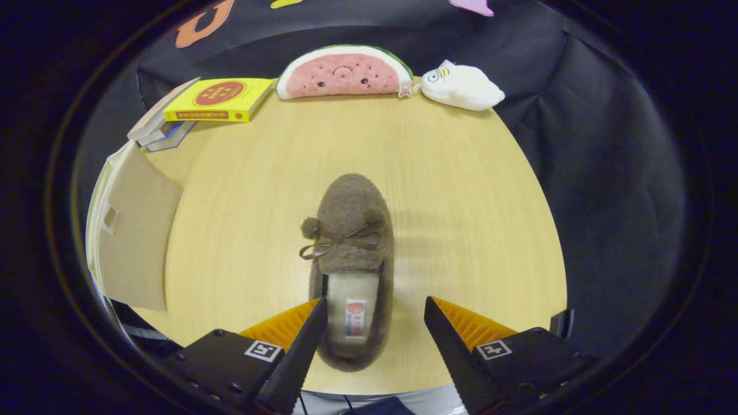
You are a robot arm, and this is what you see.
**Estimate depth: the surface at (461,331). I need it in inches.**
about 3.3 in

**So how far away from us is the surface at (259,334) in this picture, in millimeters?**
about 78 mm

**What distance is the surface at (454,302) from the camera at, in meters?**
about 0.204 m

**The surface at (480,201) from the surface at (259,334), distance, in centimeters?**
about 32.2 cm

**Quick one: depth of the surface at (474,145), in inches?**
about 14.0 in

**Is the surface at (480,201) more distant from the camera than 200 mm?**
yes

